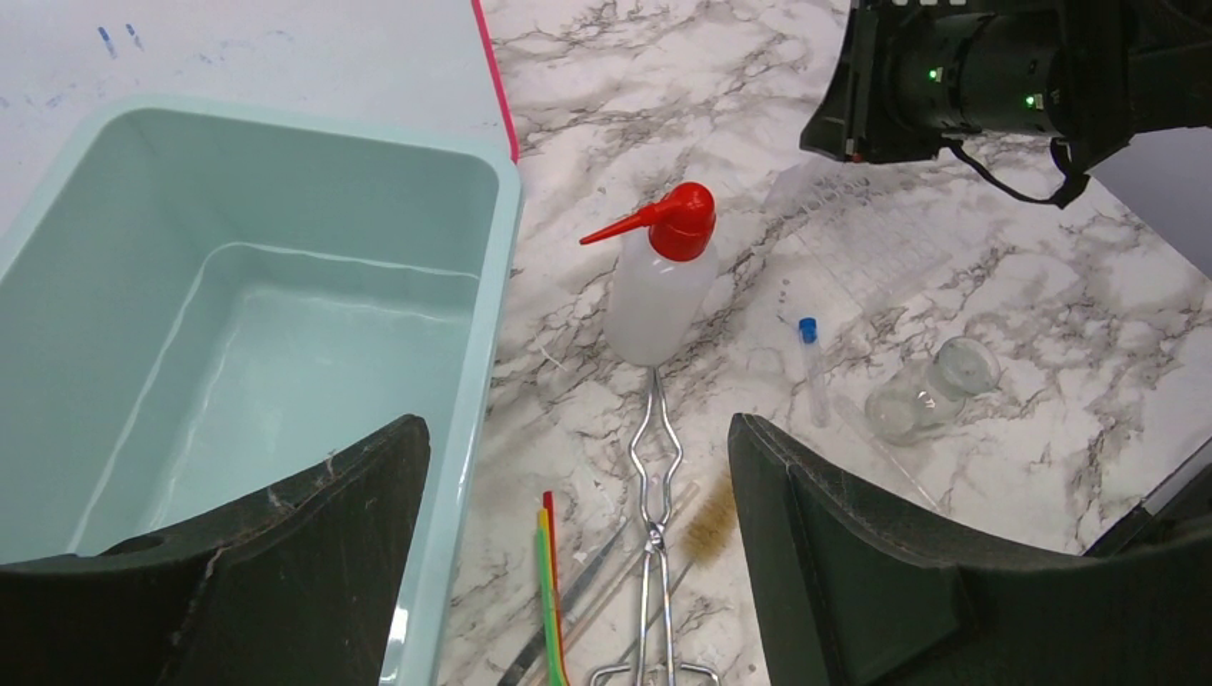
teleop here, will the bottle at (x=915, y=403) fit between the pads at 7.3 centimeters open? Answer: Yes
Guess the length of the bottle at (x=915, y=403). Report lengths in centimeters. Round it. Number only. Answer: 9
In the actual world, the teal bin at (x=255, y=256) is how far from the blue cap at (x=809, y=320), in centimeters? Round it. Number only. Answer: 39
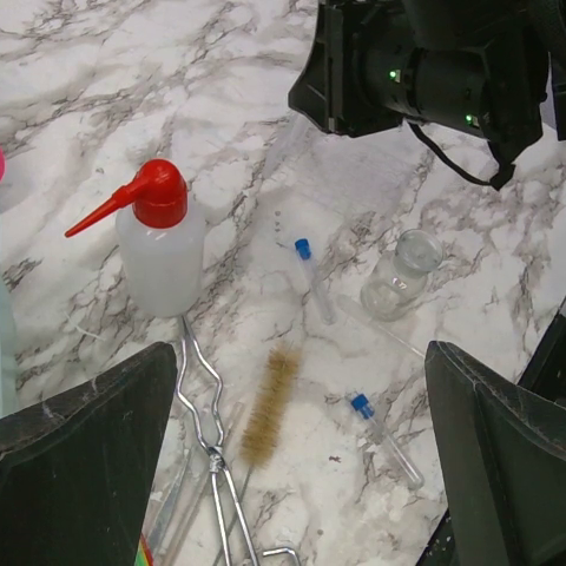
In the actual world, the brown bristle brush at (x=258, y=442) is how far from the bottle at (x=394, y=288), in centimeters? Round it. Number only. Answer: 16
